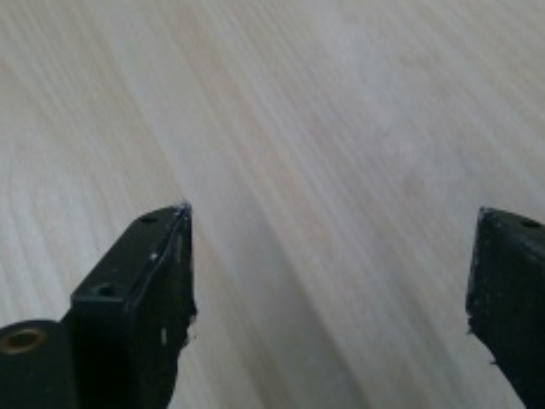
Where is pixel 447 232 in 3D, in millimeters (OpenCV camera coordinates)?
(46, 7, 131)

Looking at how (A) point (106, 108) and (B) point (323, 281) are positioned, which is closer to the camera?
(B) point (323, 281)

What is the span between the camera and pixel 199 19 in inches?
6.34

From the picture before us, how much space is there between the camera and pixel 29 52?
0.163 metres

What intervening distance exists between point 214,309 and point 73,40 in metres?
0.099

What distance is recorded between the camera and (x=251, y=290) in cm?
13.0

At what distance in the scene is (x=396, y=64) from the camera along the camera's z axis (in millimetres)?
149

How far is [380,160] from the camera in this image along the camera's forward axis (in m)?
0.139

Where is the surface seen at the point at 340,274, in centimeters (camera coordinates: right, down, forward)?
(1.7, 1.8, 12.9)

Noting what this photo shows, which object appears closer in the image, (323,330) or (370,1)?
(323,330)

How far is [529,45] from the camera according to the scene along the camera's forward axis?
14.7 centimetres

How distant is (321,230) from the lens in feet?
0.439

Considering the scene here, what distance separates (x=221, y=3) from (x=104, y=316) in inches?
4.90

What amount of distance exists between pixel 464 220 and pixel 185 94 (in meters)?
0.087

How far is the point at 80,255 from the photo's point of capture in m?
0.138

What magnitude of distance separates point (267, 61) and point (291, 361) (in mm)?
87

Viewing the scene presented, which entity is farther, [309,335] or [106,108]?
[106,108]

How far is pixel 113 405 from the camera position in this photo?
7.0 cm

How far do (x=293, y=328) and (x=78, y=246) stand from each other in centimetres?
6.2

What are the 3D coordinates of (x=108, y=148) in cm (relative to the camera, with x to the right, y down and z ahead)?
(-4.7, -1.6, 14.8)

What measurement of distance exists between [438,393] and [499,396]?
0.014m
